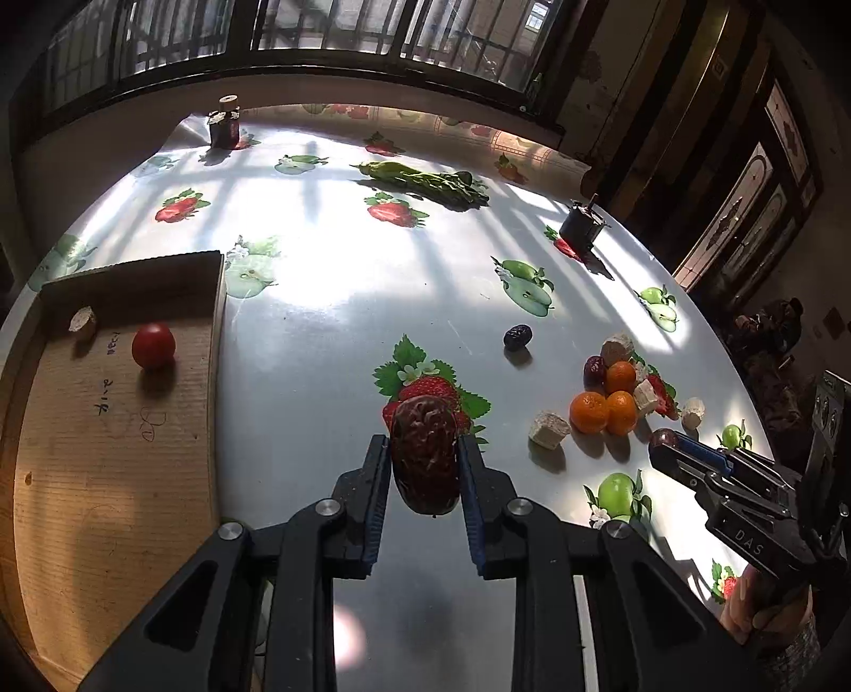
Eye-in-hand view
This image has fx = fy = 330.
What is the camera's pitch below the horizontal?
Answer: ~48 deg
